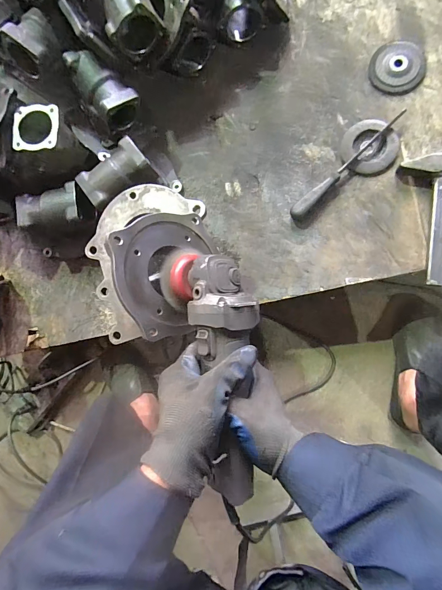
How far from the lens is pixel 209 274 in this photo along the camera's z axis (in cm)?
36.1

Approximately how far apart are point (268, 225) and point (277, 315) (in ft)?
0.800

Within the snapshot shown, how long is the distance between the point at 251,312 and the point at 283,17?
61.6 centimetres

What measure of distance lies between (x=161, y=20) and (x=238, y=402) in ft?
2.062

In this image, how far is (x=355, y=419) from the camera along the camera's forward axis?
2.353 feet

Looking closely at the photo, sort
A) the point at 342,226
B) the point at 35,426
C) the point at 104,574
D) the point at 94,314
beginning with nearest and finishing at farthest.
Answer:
the point at 104,574, the point at 342,226, the point at 94,314, the point at 35,426

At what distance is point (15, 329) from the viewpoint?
27.67 inches

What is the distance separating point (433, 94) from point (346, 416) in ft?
2.164

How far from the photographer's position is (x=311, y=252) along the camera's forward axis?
618mm

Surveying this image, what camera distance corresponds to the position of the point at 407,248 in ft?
1.918

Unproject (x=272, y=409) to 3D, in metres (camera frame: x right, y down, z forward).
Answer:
(0.054, 0.120, 0.343)

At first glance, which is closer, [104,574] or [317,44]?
[104,574]

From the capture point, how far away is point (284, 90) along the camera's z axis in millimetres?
648

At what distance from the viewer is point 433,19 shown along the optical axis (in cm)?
61.8

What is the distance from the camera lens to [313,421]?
735 millimetres

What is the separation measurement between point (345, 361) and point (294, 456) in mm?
446

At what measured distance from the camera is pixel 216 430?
0.306 m

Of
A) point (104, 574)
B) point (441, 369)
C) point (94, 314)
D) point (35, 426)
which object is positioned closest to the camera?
point (104, 574)

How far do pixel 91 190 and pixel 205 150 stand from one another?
242mm

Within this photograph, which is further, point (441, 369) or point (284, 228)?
point (284, 228)

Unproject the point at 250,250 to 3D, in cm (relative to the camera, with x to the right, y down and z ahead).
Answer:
(5.8, -8.6, 63.2)

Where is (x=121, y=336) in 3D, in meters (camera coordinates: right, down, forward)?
(-0.155, 0.065, 0.509)

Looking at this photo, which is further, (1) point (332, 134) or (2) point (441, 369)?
(1) point (332, 134)
